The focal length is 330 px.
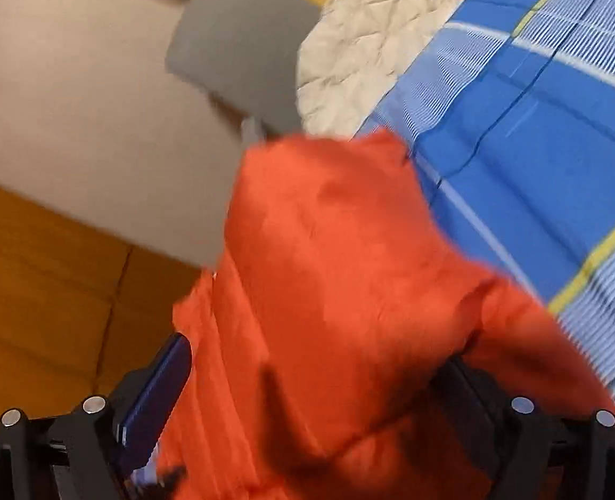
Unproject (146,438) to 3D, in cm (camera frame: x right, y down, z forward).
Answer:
(-4.5, 5.2, 7.2)

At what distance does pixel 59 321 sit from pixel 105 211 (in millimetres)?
626

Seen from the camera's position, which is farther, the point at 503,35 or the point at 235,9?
the point at 235,9

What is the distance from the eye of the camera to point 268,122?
88.8cm

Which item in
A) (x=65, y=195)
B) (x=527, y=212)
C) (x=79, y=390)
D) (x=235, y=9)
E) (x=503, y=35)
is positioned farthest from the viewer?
(x=65, y=195)

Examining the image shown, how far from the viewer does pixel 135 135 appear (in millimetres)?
1198

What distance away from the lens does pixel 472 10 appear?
0.708 ft

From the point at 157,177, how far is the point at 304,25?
94.7 centimetres

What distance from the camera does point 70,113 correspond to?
105.7 cm

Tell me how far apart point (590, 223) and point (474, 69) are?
15.5 cm

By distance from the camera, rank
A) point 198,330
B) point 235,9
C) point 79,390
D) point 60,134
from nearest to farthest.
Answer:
point 198,330 < point 235,9 < point 79,390 < point 60,134

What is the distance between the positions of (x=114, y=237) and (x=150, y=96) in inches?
29.23

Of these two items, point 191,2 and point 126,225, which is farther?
point 126,225

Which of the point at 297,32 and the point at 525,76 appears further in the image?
the point at 297,32

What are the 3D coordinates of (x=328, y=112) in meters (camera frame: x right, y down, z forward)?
(0.042, -0.270, 0.608)

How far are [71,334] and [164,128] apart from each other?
915 millimetres

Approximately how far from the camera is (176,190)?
1408 mm

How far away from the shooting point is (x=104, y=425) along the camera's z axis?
0.063 meters

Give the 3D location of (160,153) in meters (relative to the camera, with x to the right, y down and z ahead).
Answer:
(-0.634, -0.417, 1.276)

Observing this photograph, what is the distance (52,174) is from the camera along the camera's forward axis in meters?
1.217

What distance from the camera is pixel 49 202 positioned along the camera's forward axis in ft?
4.288

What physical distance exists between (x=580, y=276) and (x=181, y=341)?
16.2 centimetres

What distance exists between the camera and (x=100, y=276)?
127.5 cm
